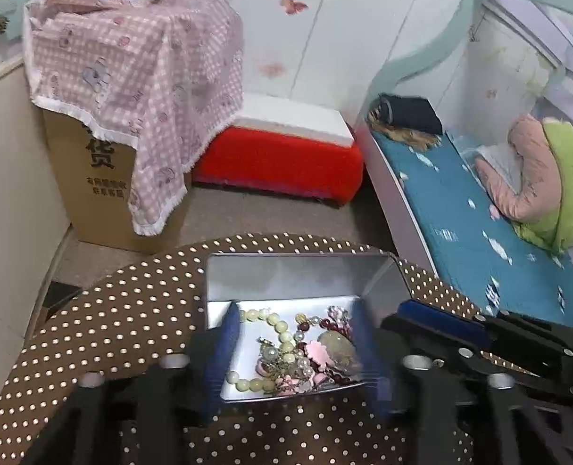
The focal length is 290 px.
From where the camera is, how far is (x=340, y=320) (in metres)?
0.24

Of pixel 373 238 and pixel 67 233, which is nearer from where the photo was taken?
pixel 67 233

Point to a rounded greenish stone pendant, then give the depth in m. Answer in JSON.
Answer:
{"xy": [337, 349], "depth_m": 0.218}

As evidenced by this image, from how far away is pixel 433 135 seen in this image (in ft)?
4.06

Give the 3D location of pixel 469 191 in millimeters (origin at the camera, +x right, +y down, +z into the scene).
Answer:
(828, -190, 1129)

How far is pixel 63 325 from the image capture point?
179 millimetres

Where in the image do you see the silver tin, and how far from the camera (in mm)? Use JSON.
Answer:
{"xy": [292, 281], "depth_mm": 222}

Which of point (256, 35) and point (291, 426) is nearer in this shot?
point (291, 426)

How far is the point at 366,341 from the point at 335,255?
11.3 cm

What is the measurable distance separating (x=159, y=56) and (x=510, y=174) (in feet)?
4.84

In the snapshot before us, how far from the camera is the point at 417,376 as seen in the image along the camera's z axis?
6.9 cm

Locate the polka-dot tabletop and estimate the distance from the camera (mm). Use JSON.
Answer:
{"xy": [118, 309], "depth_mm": 204}

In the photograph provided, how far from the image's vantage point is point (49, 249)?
80.4 cm

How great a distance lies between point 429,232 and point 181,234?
3.085 ft

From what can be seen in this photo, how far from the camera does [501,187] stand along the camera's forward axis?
1100mm

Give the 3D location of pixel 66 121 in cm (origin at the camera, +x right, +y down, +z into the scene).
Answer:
(-64.0, -31.8, 61.8)

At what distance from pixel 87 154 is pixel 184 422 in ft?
3.00

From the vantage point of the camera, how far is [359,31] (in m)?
1.10

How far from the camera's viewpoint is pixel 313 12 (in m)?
1.04

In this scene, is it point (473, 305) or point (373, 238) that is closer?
point (473, 305)
